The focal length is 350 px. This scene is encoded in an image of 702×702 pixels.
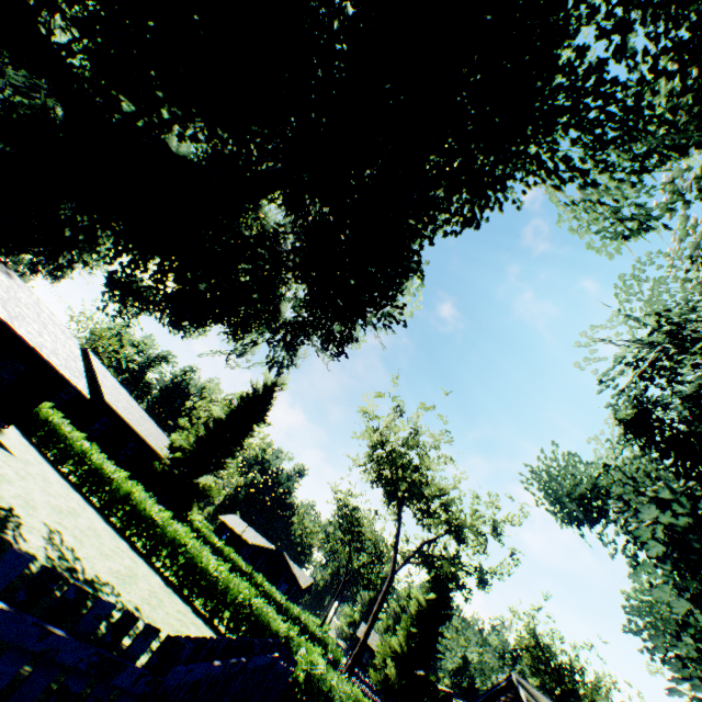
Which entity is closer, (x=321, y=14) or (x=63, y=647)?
(x=63, y=647)

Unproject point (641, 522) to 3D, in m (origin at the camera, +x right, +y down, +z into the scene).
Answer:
(9.95, 5.89, 12.04)

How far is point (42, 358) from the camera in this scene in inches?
703

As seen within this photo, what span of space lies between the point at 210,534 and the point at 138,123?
4174 cm

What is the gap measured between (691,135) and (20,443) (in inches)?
1206

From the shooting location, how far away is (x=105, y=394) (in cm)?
2906

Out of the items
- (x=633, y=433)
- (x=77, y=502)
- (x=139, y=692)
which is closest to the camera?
(x=139, y=692)

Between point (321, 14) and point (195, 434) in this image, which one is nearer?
point (321, 14)

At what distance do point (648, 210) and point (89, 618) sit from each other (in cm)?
1670

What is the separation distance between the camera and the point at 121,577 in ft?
39.3

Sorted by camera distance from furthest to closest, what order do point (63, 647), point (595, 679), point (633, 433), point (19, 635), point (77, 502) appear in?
point (595, 679) > point (77, 502) > point (633, 433) > point (63, 647) > point (19, 635)

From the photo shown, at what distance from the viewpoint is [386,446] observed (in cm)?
3600

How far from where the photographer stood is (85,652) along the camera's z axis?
196 centimetres

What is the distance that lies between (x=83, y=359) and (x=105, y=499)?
59.5 ft

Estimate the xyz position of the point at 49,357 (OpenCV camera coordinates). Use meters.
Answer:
(-15.67, 0.31, 18.27)

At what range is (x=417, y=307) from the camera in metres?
19.3

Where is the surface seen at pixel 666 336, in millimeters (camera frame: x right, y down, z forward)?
(12501, -587, 13914)

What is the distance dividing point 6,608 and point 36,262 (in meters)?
44.6

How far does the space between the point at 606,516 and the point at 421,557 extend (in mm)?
16467

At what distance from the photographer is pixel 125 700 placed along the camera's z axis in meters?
2.16

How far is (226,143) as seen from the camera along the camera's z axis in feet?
39.9

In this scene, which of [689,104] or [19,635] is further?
[689,104]

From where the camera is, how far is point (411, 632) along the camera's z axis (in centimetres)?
3506
